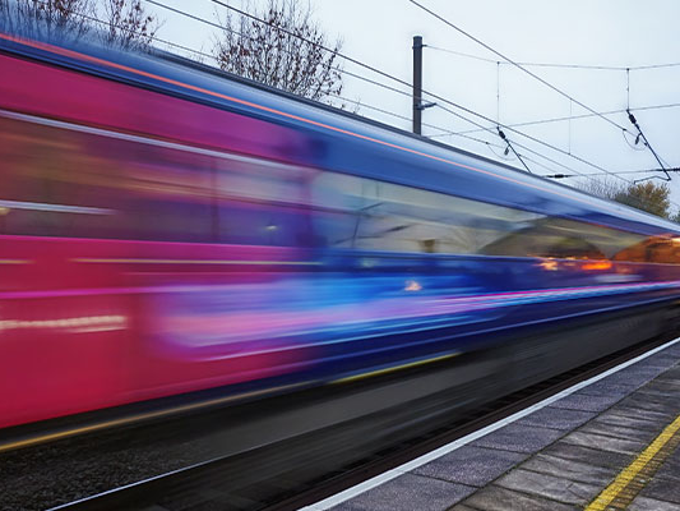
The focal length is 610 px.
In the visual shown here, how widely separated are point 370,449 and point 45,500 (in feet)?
8.35

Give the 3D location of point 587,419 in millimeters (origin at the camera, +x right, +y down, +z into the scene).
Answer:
(2092, 1386, 5147)

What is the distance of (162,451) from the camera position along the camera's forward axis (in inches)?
198

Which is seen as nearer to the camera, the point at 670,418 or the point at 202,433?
the point at 202,433

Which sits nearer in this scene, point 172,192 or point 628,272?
point 172,192

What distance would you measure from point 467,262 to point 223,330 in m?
3.21

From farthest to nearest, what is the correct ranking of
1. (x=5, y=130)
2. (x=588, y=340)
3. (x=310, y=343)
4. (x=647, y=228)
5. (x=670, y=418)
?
(x=647, y=228) → (x=588, y=340) → (x=670, y=418) → (x=310, y=343) → (x=5, y=130)

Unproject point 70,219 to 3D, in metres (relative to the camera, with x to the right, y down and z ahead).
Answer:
(-1.36, -0.18, 3.03)

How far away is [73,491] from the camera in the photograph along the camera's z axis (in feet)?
13.7

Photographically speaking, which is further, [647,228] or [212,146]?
[647,228]

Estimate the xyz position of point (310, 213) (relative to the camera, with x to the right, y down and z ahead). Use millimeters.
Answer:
(-213, -301, 4380)

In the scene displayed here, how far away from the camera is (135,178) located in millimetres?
3359

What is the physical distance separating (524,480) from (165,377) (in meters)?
2.25

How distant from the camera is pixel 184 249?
3507 millimetres

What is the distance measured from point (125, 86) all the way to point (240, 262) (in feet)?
4.03

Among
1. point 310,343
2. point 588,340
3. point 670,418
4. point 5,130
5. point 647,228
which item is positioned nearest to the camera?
point 5,130

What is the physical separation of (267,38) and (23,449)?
13.8 meters

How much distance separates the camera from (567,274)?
8.38 metres

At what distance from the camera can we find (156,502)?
3773 mm

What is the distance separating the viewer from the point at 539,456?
4.18m

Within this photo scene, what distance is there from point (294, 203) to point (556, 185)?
5636mm

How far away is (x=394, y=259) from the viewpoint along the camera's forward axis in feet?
16.8

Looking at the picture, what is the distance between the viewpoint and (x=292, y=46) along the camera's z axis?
607 inches
